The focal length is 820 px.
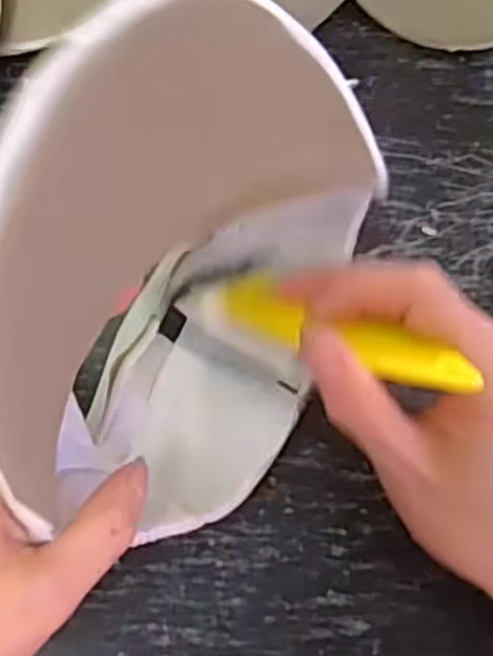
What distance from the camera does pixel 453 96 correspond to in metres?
0.42

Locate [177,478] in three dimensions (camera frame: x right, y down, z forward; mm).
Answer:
(-28, 60, 331)

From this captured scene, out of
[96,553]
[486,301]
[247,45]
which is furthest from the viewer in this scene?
[486,301]

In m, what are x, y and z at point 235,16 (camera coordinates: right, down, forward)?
(-0.003, -0.081, 0.208)

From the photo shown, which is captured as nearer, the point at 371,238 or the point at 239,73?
the point at 239,73

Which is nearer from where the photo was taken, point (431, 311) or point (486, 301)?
point (431, 311)

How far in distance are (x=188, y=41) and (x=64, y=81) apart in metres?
0.04

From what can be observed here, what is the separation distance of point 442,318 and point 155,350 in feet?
0.45

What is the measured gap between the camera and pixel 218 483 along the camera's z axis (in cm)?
33.1

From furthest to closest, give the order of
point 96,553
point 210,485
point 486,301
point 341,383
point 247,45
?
point 486,301
point 210,485
point 341,383
point 96,553
point 247,45

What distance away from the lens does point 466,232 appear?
0.40 meters

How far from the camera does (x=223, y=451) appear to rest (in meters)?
0.34

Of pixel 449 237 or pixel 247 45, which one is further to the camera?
pixel 449 237

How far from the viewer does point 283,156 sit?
0.26m

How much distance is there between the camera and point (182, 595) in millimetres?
342

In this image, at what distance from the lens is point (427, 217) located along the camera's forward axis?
40.4 cm

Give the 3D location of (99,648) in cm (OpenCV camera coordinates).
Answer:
(-6.0, 12.8, 33.3)

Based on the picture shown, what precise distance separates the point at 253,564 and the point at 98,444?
0.268 feet

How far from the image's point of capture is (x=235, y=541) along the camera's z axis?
35.2 centimetres

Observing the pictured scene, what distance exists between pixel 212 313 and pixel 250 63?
12.5 centimetres

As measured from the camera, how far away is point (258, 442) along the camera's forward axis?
34.3cm

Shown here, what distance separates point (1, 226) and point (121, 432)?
185 millimetres
